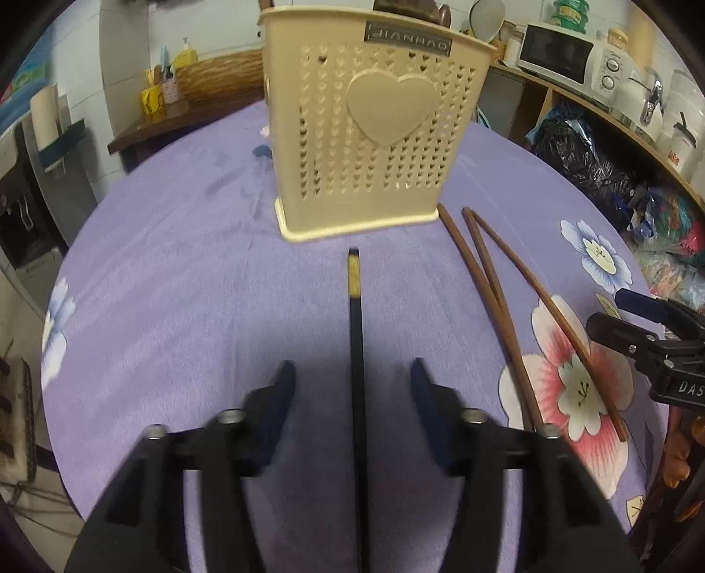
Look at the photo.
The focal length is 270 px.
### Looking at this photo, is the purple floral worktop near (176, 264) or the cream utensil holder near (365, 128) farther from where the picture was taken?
the purple floral worktop

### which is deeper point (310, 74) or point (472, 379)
point (472, 379)

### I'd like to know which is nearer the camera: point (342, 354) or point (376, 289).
point (342, 354)

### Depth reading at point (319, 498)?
9.5 cm

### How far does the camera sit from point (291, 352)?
13.8 cm

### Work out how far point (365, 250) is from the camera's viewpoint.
18.9 cm

